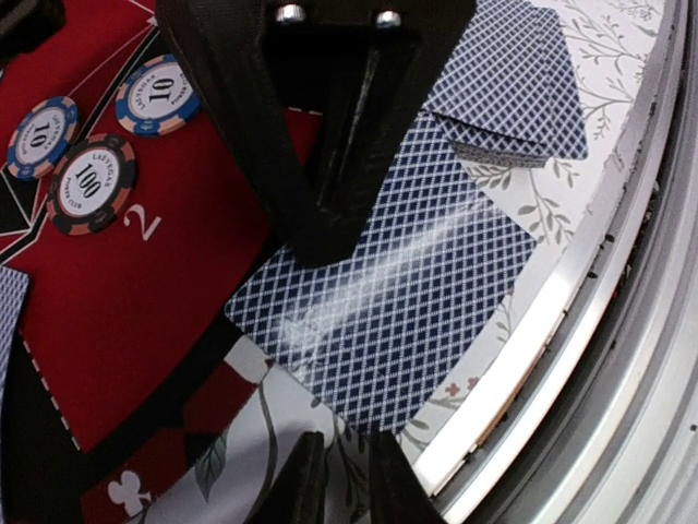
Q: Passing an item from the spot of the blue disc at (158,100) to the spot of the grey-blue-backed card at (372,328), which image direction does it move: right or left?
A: right
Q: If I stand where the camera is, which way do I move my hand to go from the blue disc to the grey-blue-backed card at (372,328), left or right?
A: right
